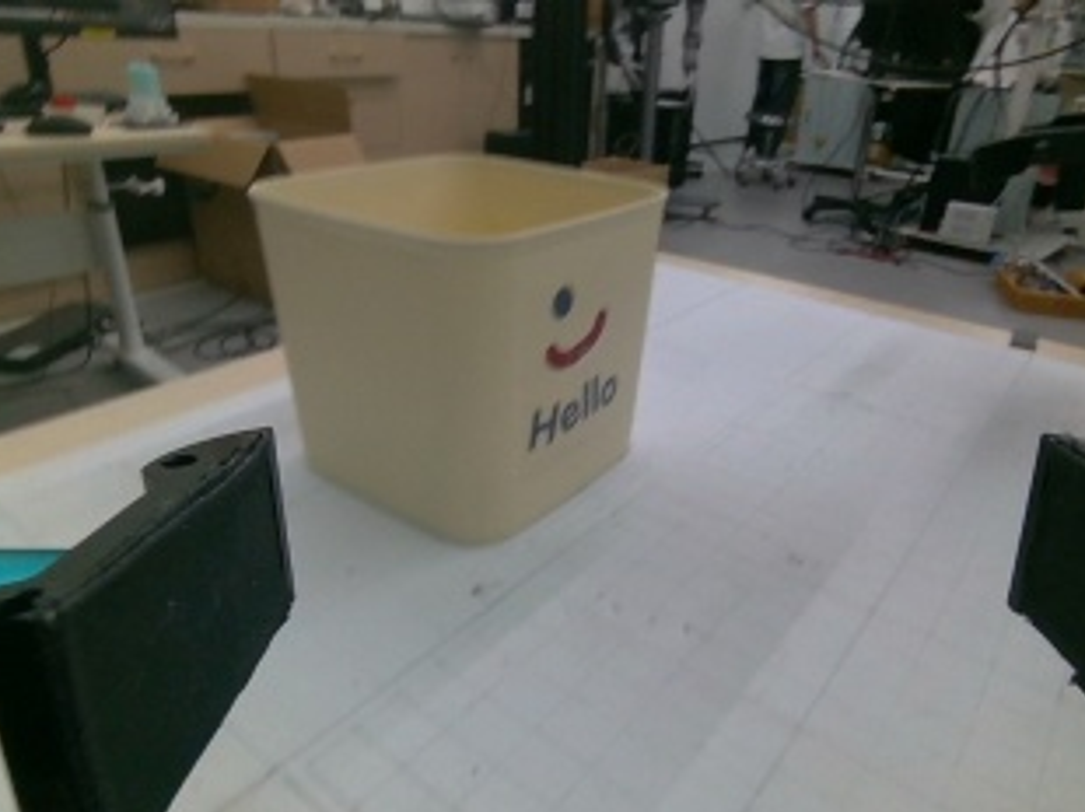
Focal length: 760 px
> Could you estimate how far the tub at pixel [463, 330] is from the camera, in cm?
29.6 centimetres
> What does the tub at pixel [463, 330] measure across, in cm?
17.7 centimetres
